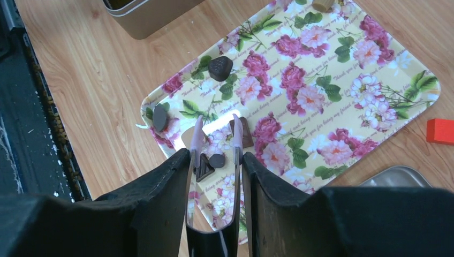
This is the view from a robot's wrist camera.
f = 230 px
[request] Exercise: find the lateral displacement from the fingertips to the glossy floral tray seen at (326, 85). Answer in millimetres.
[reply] right 128
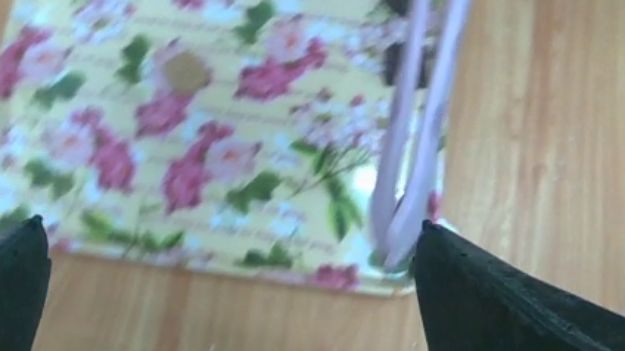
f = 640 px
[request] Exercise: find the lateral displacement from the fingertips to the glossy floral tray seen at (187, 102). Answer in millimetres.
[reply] left 32
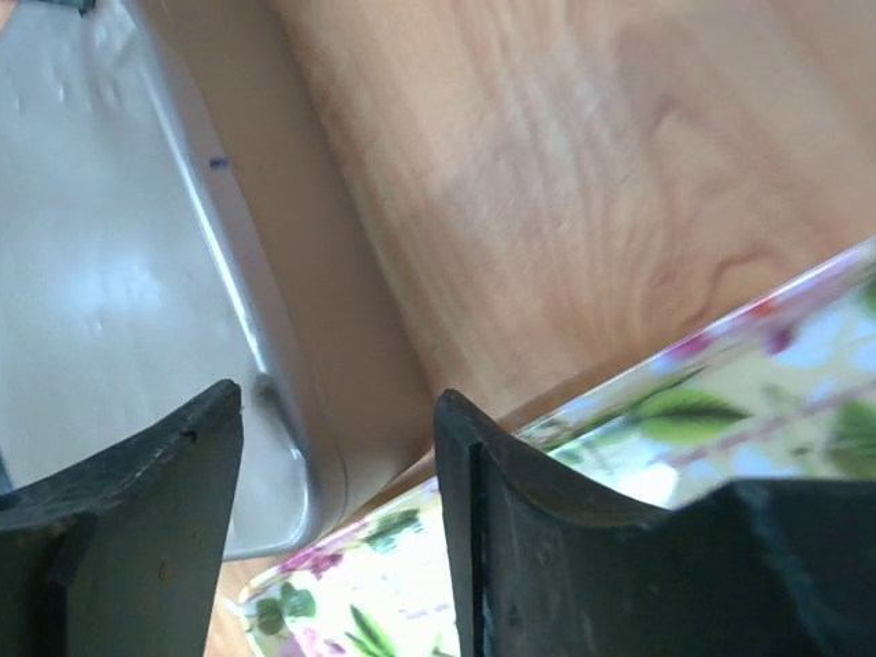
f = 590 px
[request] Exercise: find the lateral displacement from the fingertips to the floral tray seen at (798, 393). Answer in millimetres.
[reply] right 108
